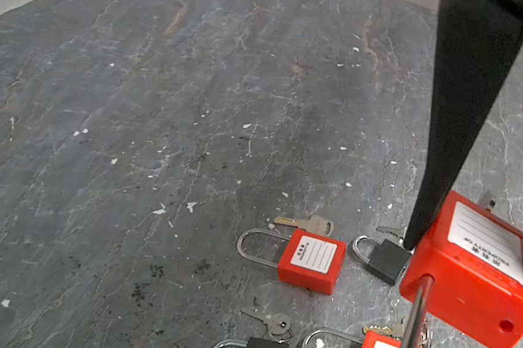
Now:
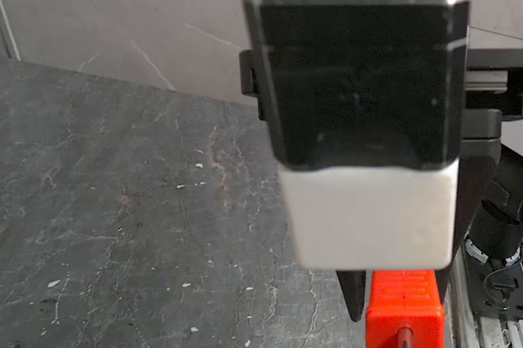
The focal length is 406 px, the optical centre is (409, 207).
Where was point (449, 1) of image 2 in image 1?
moved
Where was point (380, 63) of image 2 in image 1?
moved
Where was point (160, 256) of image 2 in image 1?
[324, 120]
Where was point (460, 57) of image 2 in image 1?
moved
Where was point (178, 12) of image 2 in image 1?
out of view
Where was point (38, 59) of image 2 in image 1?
out of view
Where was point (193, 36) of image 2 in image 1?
out of view
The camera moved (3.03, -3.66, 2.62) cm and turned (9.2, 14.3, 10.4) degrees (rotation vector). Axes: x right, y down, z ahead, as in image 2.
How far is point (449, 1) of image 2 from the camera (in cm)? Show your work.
In image 1: it moved, so can't triangulate
Estimated depth ≈ 6.2 cm
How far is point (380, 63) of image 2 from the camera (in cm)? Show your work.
In image 1: it moved, so can't triangulate
Estimated depth ≈ 6.3 cm
